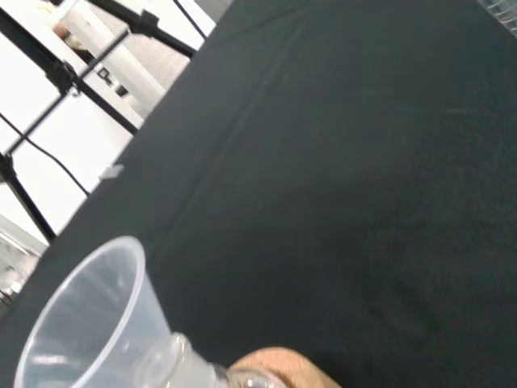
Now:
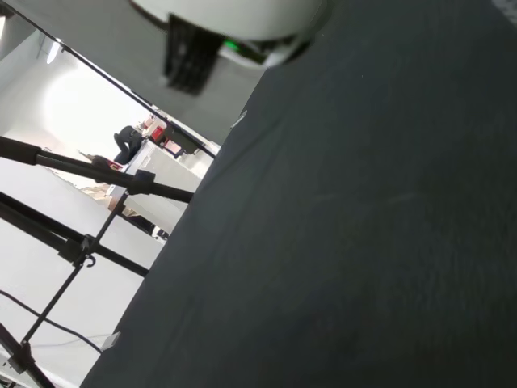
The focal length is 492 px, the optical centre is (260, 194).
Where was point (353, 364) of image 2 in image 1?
[406, 220]
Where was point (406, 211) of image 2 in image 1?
[462, 119]
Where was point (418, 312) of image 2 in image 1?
[468, 193]
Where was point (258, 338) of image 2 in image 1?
[306, 191]
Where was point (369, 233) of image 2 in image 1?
[424, 129]
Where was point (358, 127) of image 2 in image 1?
[412, 32]
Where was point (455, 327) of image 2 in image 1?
[499, 207]
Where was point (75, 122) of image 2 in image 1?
out of view
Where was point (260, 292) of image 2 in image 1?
[304, 156]
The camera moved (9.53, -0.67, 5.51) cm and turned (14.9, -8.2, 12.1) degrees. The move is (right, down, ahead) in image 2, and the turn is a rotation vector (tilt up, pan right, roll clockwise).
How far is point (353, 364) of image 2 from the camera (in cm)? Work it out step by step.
Match in image 1: (406, 220)
Lens distortion: small
Without the rotation = (406, 220) rotated by (-14.9, 8.2, -12.1) degrees = (511, 314)
Parallax in x = 511 - 353 = 158 px
Pixels from centre = 511 - 260 = 251 px
Depth = (focal length · move right - pixels from centre · move ahead) / parallax = (492 · 9.53 - 251 · 5.51) / 158 = (4688.76 - 1383.01) / 158 = 3305.75 / 158 = 20.9 cm
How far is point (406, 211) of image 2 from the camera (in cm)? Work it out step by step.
Match in image 1: (462, 119)
Lens distortion: small
Without the rotation = (462, 119) rotated by (-14.9, 8.2, -12.1) degrees = (537, 196)
Parallax in x = 537 - 406 = 131 px
Pixels from centre = 537 - 260 = 277 px
Depth = (focal length · move right - pixels from centre · move ahead) / parallax = (492 · 9.53 - 277 · 5.51) / 131 = (4688.76 - 1526.27) / 131 = 3162.49 / 131 = 24.1 cm
